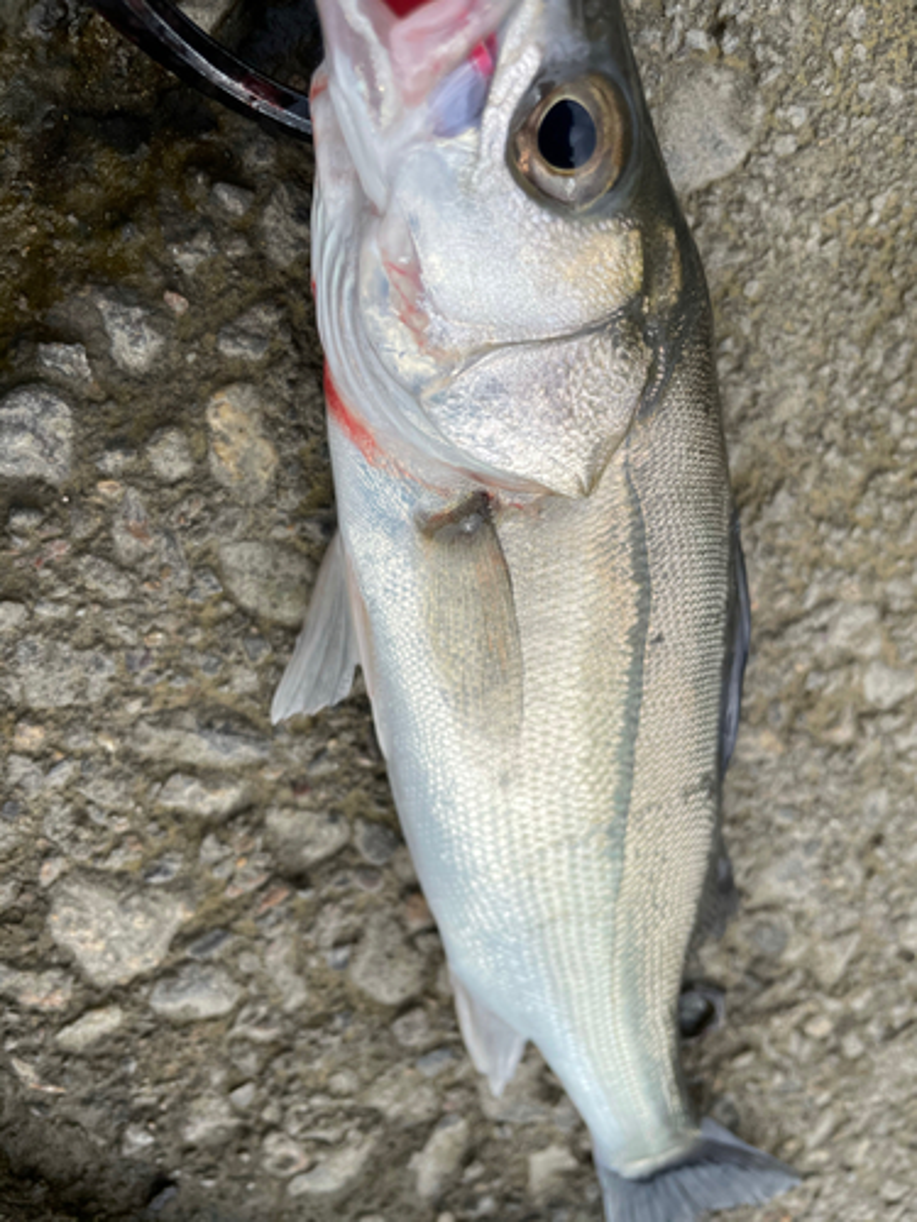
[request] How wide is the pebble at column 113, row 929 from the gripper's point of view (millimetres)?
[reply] Best guess: 25 millimetres.
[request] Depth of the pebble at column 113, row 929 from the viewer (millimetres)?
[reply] Approximately 242 millimetres.
